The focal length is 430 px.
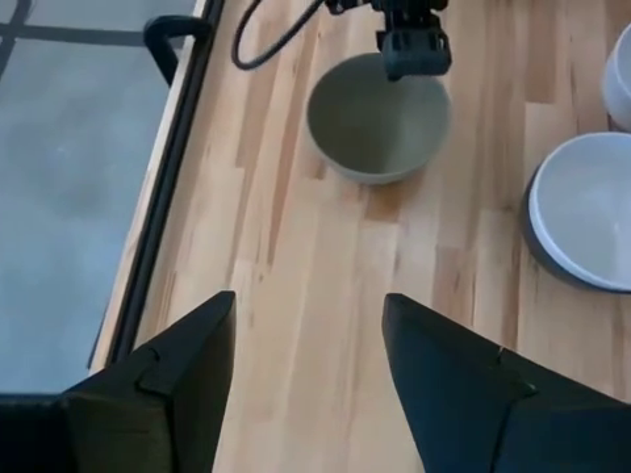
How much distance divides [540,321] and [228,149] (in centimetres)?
40.7

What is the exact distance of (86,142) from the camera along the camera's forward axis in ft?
5.115

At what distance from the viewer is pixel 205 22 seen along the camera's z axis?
566 millimetres

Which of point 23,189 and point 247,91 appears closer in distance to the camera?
point 247,91

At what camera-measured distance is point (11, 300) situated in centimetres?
139.3

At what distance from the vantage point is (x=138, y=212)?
51.1 cm

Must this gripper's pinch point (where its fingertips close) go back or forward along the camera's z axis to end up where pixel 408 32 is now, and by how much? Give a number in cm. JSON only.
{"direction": "forward", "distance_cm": 29.4}

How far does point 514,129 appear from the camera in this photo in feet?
1.729

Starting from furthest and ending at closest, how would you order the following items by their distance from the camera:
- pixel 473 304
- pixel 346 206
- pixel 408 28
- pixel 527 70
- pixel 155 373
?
1. pixel 527 70
2. pixel 346 206
3. pixel 473 304
4. pixel 408 28
5. pixel 155 373

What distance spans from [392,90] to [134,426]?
505mm

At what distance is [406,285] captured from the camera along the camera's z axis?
0.477 meters

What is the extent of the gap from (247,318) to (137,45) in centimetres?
162.7

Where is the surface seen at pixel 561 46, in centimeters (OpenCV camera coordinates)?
(30.6, -23.7, 55.7)

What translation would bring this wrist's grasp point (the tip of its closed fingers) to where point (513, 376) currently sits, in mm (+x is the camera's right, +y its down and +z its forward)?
(30, 2, -41)

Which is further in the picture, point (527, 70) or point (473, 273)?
point (527, 70)

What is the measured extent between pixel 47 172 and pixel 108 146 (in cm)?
25.3

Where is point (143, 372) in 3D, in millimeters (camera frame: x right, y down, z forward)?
(-26, 21, 63)

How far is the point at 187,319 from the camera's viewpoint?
8.5 cm

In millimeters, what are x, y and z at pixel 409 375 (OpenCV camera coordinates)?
(20, 30, 93)

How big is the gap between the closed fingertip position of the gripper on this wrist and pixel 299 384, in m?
0.368

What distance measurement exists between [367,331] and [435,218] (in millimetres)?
151

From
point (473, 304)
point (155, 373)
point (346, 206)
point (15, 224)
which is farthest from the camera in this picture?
point (15, 224)

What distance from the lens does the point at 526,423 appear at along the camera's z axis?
5.9cm

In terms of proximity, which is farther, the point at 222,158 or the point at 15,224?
the point at 15,224

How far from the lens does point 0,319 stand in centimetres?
137.4

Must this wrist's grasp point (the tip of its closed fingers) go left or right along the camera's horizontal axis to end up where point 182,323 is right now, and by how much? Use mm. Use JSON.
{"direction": "left", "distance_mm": 27}

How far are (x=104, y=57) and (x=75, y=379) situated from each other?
1257 mm
